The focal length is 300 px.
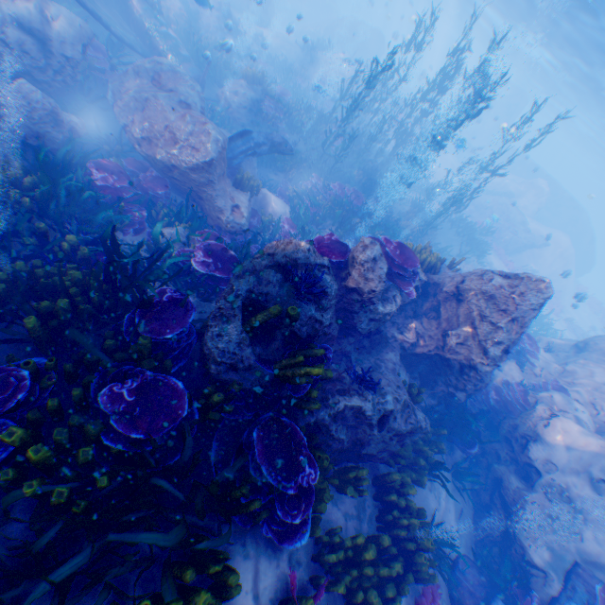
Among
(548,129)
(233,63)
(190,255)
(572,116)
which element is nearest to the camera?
(190,255)

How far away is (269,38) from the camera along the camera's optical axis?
2486cm

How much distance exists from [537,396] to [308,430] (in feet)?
30.7

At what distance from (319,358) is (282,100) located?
16.1 metres

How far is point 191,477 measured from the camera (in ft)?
12.5

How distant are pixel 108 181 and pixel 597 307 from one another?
44.7m

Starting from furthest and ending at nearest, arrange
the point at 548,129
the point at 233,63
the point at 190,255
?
the point at 233,63 > the point at 548,129 > the point at 190,255

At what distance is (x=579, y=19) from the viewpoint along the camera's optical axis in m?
18.3

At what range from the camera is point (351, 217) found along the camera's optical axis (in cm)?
1270

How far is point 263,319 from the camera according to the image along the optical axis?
420 centimetres

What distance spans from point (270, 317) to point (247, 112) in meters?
14.5

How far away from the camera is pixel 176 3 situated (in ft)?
57.0

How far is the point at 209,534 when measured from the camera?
3.55 m

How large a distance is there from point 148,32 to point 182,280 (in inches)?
533

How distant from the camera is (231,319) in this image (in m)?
4.28

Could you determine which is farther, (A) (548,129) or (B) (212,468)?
(A) (548,129)

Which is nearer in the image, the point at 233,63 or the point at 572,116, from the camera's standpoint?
the point at 233,63

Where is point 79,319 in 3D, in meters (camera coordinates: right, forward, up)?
(-2.92, 3.97, -0.22)

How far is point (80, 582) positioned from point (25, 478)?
1120 millimetres

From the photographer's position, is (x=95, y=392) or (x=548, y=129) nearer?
(x=95, y=392)

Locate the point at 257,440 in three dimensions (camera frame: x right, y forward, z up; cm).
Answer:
(-57, 381, -173)

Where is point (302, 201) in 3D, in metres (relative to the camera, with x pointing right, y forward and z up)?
(-0.02, 12.59, 4.19)

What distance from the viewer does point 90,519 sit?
2.77m
